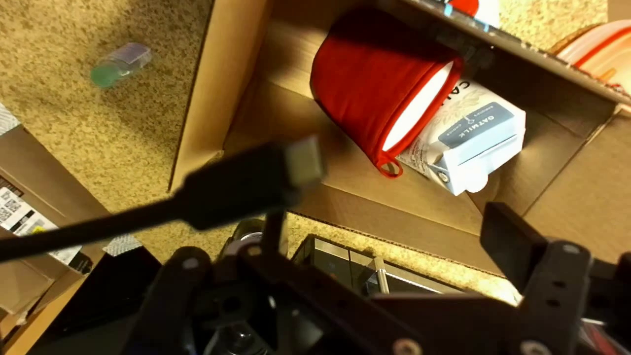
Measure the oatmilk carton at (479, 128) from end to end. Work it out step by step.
Actual size ≈ 11.2 cm
Edges: (436, 181), (503, 99)
Size in pixels = sqrt((503 - 436)^2 + (181 - 99)^2) = 106 px
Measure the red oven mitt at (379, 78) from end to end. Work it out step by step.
Actual size ≈ 14.2 cm
Edges: (346, 133), (410, 28)
Size in pixels = sqrt((410 - 346)^2 + (133 - 28)^2) = 123 px
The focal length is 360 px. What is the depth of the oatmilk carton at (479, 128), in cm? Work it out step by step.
Depth = focal length * actual size / size in pixels = 360 * 11.2 / 106 = 38.0 cm
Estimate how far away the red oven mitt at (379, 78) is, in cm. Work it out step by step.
Depth = focal length * actual size / size in pixels = 360 * 14.2 / 123 = 41.6 cm
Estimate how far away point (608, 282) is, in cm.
11.0
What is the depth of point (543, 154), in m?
0.383
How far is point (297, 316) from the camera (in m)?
0.094
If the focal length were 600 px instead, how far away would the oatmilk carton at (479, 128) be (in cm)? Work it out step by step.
Depth = focal length * actual size / size in pixels = 600 * 11.2 / 106 = 63.4 cm
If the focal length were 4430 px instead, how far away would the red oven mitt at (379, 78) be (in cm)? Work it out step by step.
Depth = focal length * actual size / size in pixels = 4430 * 14.2 / 123 = 511.4 cm
